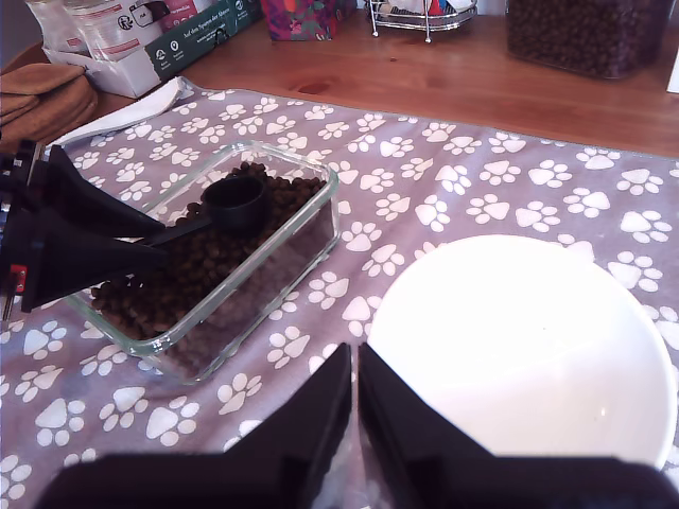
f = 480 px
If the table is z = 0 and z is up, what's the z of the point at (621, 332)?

62mm.

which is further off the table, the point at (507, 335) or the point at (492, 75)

The point at (507, 335).

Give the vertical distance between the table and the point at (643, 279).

0mm.

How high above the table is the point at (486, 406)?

36mm.

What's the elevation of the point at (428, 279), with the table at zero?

82mm.

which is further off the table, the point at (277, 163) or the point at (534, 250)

The point at (534, 250).

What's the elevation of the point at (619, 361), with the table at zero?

53mm.

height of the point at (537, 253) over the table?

83mm.

